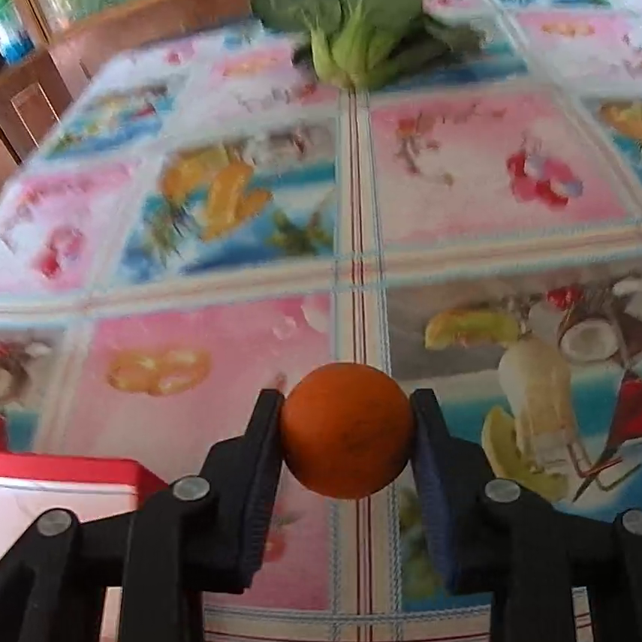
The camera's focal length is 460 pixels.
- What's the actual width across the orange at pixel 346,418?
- 30 mm.
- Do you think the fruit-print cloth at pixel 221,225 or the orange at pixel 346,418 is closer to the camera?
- The orange.
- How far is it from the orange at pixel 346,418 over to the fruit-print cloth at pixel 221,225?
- 165 mm.
